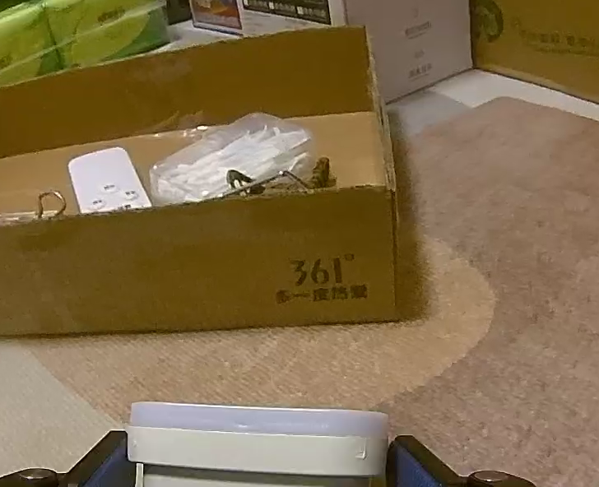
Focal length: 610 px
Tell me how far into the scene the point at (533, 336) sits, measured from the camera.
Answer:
9.2 inches
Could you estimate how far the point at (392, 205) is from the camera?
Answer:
8.6 inches
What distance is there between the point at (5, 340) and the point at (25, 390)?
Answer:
1.6 inches
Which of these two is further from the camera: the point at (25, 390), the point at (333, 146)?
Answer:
The point at (333, 146)
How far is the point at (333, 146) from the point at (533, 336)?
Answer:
7.5 inches
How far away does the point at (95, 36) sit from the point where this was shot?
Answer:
22.9 inches
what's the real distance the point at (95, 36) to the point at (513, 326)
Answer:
20.2 inches
